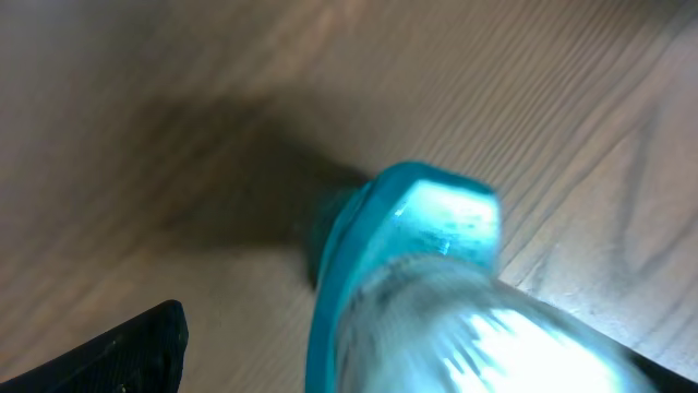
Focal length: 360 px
From the camera, how far is point 569,176 (centimeters)? A rough figure will do. Tell me briefly. 21 centimeters from the camera.
Estimate the true distance between point 19,197 and point 670,159. I need it in centimeters. A rough figure will do. Tell me briefly. Estimated: 38 centimeters.
Would point 670,159 be more than 9.3 centimeters from the camera in this shot? Answer yes or no. yes
For this image, is point 104,96 less than 30 centimeters away from the camera? Answer yes or no. yes
Distance of point 115,137 from the lens (centimeters)? A rough figure will do. Tell me briefly. Around 20 centimeters.
Is it more than 40 centimeters from the camera to point 19,197? Answer yes or no. no
